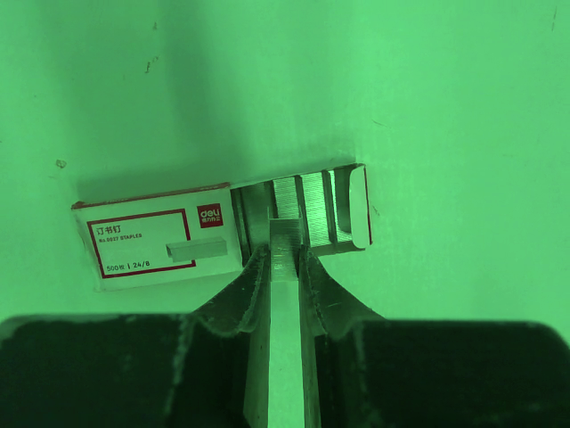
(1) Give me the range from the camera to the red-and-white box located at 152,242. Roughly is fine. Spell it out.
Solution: one hundred fifty millimetres
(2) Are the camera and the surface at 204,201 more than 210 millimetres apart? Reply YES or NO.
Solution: NO
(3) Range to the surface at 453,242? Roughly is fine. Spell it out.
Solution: one hundred seventy-six millimetres
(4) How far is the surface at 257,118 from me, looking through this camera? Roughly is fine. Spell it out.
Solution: one hundred fifty-two millimetres
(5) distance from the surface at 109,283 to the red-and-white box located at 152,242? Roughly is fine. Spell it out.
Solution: twenty-eight millimetres
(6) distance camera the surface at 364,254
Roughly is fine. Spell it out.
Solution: one hundred seventy-three millimetres
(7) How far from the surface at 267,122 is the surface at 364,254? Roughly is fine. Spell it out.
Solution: seventy-nine millimetres
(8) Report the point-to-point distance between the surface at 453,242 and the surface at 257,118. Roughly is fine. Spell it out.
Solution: one hundred fifteen millimetres
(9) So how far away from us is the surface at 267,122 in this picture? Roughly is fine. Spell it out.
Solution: one hundred fifty-three millimetres
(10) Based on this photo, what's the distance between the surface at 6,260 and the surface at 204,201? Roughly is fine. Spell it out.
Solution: ninety-seven millimetres
